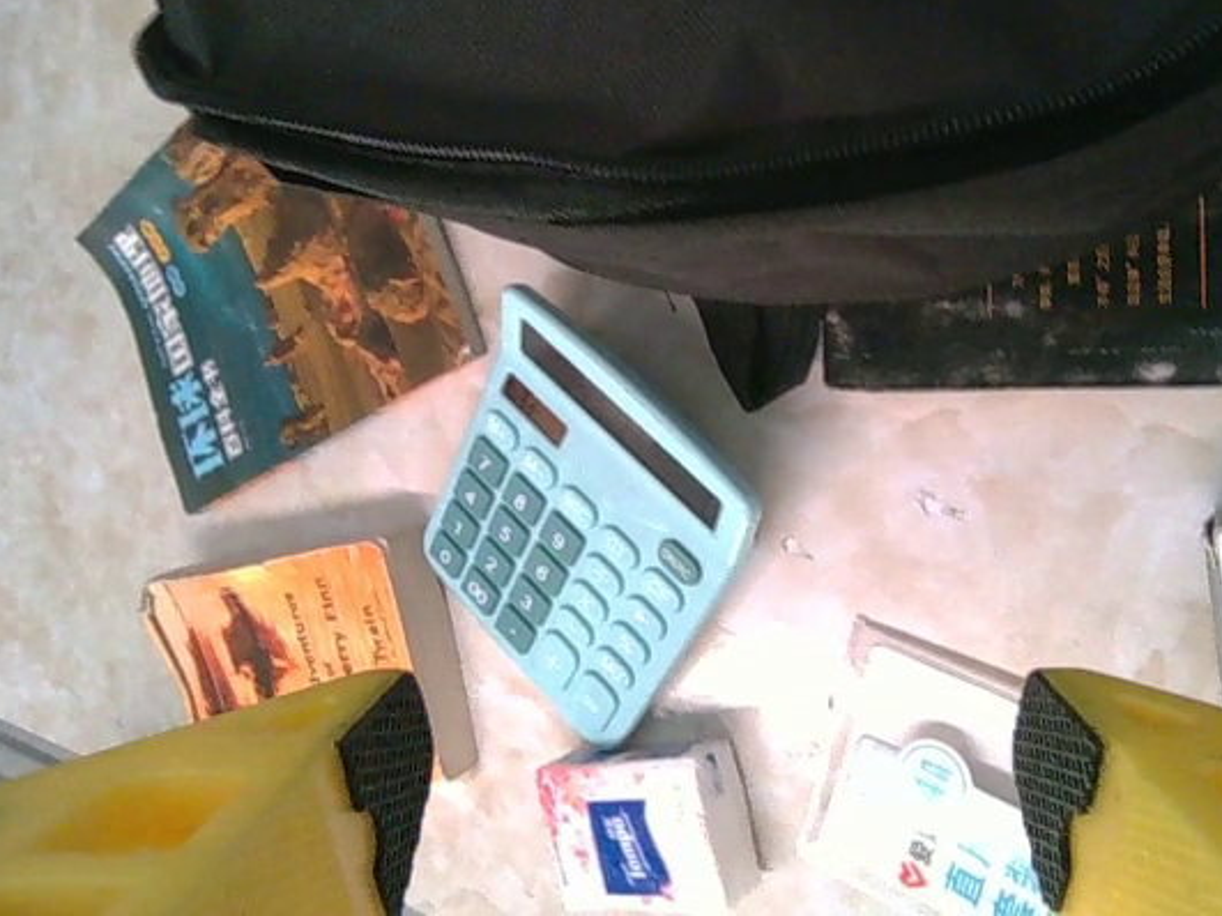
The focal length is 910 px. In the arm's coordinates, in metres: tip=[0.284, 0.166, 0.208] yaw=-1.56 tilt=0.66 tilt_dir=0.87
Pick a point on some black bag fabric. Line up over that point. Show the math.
Black bag fabric: pixel (792, 58)
Where the gripper would land: (1059, 469)
Offset right in the picture: about -0.022 m
Offset up in the picture: about 0.087 m
Picture right, in the arm's axes = (cos(yaw), sin(yaw)) = (cos(-1.56), sin(-1.56)) = (0.011, -1.000)
Picture up, in the arm's axes = (-sin(yaw), cos(yaw)) = (1.000, 0.011)
Move = offset right * picture right + offset up * picture up = -0.022 * (0.011, -1.000) + 0.087 * (1.000, 0.011) = (0.087, 0.023) m
Goal = tip + move = (0.284, 0.166) + (0.087, 0.023) = (0.371, 0.189) m
Distance to move = sqrt(0.087^2 + 0.023^2) = 0.090 m
Lined up before the move (within 0.02 m)? 0.090 >= 0.02, so no
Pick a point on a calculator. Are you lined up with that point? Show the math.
Calculator: pixel (592, 525)
Where the gripper would land: (1059, 469)
Offset right in the picture: about -0.152 m
Offset up in the picture: about -0.027 m
Picture right, in the arm's axes = (cos(yaw), sin(yaw)) = (cos(-1.56), sin(-1.56)) = (0.011, -1.000)
Picture up, in the arm's axes = (-sin(yaw), cos(yaw)) = (1.000, 0.011)
Move = offset right * picture right + offset up * picture up = -0.152 * (0.011, -1.000) + (-0.027) * (1.000, 0.011) = (-0.029, 0.152) m
Goal = tip + move = (0.284, 0.166) + (-0.029, 0.152) = (0.255, 0.318) m
Distance to move = sqrt((-0.029)^2 + 0.152^2) = 0.155 m
Lined up (within 0.02 m)? 0.155 >= 0.02, so no
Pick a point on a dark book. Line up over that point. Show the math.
Dark book: pixel (291, 307)
Where the gripper would land: (1059, 469)
Offset right in the picture: about -0.331 m
Offset up in the picture: about 0.054 m
Picture right, in the arm's axes = (cos(yaw), sin(yaw)) = (cos(-1.56), sin(-1.56)) = (0.011, -1.000)
Picture up, in the arm's axes = (-sin(yaw), cos(yaw)) = (1.000, 0.011)
Move = offset right * picture right + offset up * picture up = -0.331 * (0.011, -1.000) + 0.054 * (1.000, 0.011) = (0.050, 0.332) m
Goal = tip + move = (0.284, 0.166) + (0.050, 0.332) = (0.334, 0.498) m
Distance to move = sqrt(0.050^2 + 0.332^2) = 0.336 m
Lined up before the move (within 0.02 m)? 0.336 >= 0.02, so no
